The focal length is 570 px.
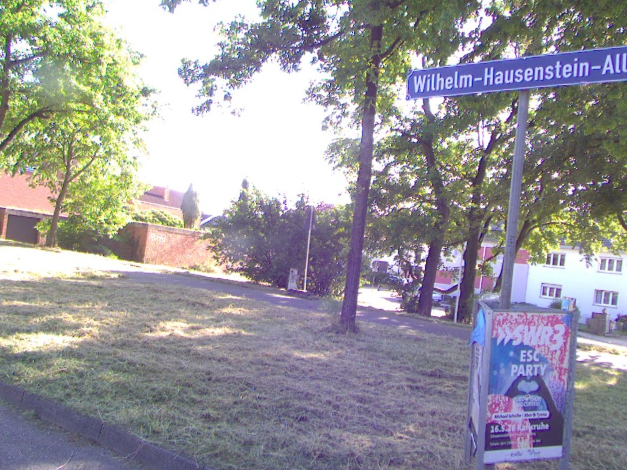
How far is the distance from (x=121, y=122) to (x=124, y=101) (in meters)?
1.49

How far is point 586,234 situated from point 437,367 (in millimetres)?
16783

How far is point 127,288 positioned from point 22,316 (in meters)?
6.05

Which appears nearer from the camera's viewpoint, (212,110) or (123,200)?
(212,110)

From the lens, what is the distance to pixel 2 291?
1036cm

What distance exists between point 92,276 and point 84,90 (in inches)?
226

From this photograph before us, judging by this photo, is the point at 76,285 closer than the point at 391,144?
Yes

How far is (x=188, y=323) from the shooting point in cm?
908

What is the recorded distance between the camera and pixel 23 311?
8018 mm

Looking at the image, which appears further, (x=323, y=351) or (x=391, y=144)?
(x=391, y=144)

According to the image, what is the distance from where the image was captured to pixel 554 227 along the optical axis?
2428 cm

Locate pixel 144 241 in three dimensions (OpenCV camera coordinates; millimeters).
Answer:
(-9170, 363, 30705)

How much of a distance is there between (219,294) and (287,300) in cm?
236

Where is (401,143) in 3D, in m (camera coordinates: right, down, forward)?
(3.58, -3.56, 23.31)

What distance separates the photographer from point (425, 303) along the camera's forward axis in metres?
22.3

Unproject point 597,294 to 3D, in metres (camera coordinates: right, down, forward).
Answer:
(23.46, 4.73, 47.32)

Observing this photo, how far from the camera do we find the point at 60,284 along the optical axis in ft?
40.8

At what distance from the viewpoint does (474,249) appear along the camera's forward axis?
24559 millimetres

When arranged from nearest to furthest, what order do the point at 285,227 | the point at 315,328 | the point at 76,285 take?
the point at 315,328, the point at 76,285, the point at 285,227

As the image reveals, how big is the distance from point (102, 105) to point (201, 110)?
832cm

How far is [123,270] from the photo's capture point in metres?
20.9

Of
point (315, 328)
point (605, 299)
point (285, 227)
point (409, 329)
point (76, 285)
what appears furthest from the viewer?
point (605, 299)

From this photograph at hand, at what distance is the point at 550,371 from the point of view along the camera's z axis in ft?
11.5
